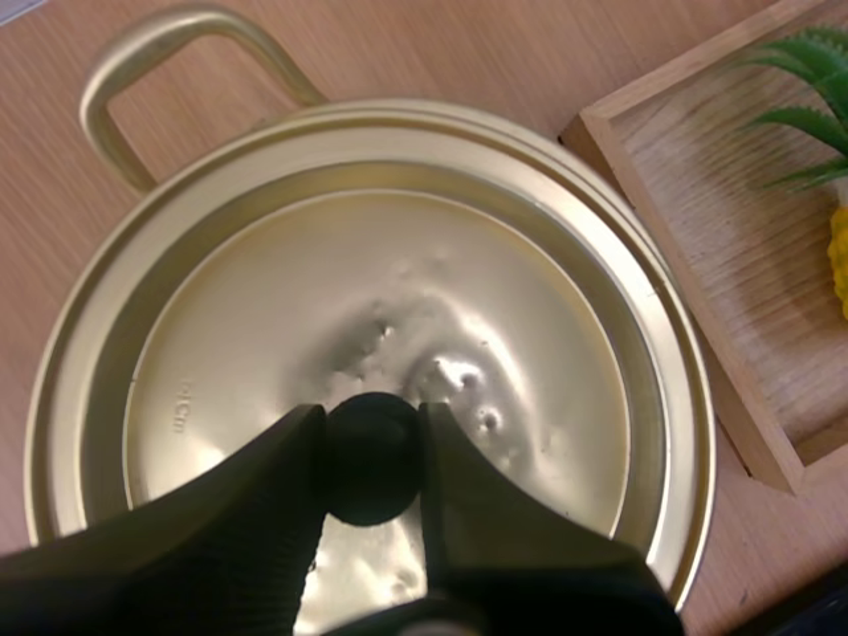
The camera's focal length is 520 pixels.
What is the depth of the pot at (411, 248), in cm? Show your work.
Actual span: about 15.7 cm
Edge pixels: (85, 271), (694, 332)
Span in the image = sqrt((694 - 85)^2 + (332 - 271)^2) = 612 px
Depth = focal length * actual span / span in the image = 520 * 15.7 / 612 = 13.3 cm
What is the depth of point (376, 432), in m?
0.119
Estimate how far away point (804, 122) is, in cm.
17.2
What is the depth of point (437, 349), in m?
0.148
